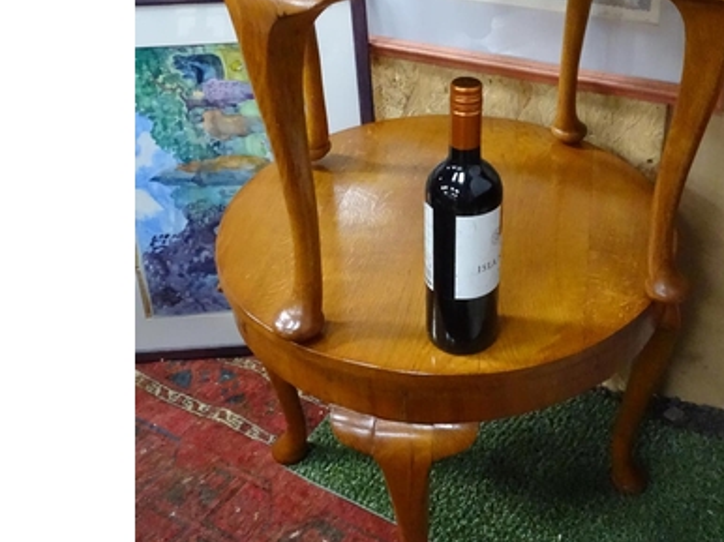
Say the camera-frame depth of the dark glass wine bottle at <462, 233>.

1.223 meters

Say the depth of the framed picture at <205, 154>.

1.848 meters

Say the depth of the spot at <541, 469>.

1.700 meters

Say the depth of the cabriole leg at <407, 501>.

1.363 meters

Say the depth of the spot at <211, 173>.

1.861 meters

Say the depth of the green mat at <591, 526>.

1.618 meters

